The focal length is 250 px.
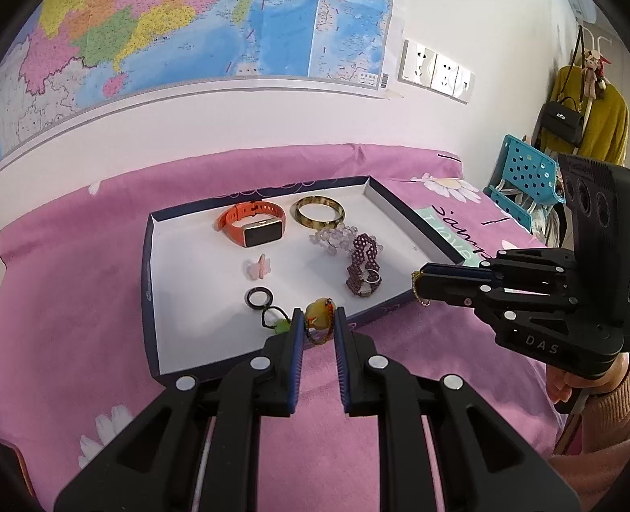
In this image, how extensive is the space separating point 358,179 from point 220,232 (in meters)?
0.203

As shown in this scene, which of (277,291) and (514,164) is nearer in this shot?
(277,291)

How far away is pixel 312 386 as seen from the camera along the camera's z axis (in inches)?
6.20

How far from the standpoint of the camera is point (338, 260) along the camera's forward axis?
0.251m

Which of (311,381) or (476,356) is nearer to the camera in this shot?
(311,381)

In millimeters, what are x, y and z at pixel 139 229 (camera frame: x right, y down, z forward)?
(-219, -32, 250)

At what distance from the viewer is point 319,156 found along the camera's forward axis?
14.92 inches

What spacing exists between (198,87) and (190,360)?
0.318 meters

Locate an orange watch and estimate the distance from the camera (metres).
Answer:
[253,225], 0.236 metres

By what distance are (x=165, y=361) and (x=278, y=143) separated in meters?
0.333

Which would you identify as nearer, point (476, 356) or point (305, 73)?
point (476, 356)

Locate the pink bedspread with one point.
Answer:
(75, 275)

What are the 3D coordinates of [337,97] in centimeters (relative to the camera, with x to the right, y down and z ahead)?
(3.6, -25.5, 33.8)

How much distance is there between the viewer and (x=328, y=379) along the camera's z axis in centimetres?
16.3

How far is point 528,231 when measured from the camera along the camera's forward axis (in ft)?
1.208

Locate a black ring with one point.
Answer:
(259, 298)

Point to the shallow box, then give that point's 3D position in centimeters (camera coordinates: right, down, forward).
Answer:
(149, 275), at (-14.3, 1.7, 17.8)

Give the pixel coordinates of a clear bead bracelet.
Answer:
(335, 239)

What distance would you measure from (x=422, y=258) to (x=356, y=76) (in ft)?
1.006

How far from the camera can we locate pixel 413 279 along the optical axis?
6.30 inches

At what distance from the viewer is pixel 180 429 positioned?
0.047 metres

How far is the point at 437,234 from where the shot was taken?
260 mm

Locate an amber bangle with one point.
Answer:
[318, 213]
